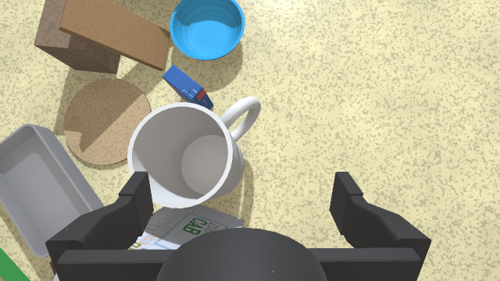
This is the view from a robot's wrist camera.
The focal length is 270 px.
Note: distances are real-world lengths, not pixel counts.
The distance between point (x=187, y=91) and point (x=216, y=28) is 0.108 m.
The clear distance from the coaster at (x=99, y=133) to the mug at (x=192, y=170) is 0.042 m.
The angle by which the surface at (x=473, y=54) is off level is 0 deg.
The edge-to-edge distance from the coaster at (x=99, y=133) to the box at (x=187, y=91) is 0.035 m.
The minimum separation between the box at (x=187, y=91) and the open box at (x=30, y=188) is 0.134 m.
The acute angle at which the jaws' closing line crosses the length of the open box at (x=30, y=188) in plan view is 50 deg.
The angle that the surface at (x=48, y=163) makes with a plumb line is 90 deg.
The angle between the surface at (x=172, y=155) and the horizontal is 90 deg.
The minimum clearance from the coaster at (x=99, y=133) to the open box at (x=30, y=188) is 0.008 m.
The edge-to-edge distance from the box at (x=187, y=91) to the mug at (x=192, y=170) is 0.019 m.
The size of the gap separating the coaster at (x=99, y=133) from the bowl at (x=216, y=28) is 0.063 m.
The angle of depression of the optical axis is 81 deg.
